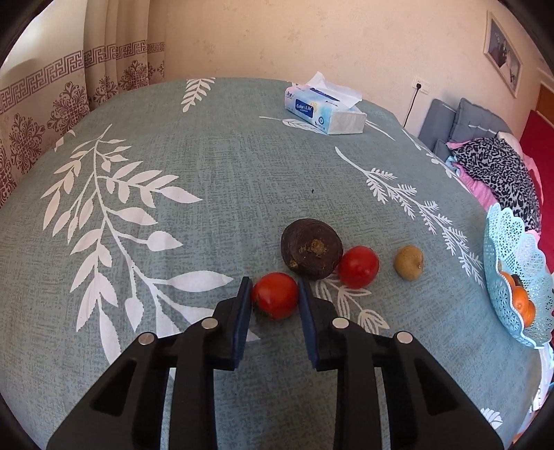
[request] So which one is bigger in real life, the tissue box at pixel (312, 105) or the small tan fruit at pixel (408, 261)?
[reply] The tissue box
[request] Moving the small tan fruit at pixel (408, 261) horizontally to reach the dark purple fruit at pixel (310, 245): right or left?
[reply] Left
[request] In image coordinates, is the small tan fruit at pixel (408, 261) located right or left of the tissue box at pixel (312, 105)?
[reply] Right
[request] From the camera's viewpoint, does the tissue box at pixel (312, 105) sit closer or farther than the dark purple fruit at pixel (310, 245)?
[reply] Farther
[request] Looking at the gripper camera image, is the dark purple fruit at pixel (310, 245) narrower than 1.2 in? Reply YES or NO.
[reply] NO
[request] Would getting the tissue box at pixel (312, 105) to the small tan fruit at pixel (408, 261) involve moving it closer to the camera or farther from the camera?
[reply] Closer
